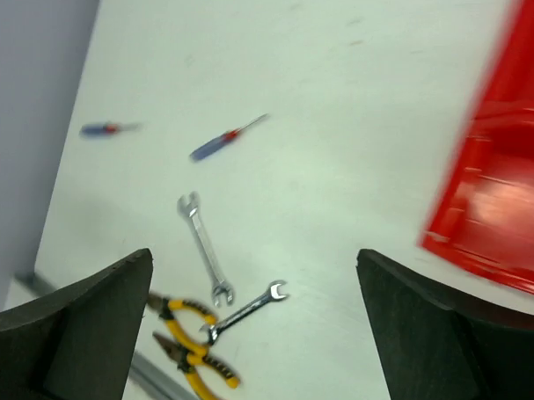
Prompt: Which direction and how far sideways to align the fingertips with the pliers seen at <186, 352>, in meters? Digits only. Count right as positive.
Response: -0.095

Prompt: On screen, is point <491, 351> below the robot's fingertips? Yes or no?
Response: Yes.

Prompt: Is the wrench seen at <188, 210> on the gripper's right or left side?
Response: left

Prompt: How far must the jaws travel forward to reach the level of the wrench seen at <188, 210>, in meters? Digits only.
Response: 0.249

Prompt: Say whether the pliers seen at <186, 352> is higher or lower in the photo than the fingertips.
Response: Lower.

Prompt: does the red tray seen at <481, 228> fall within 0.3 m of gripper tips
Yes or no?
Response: Yes.

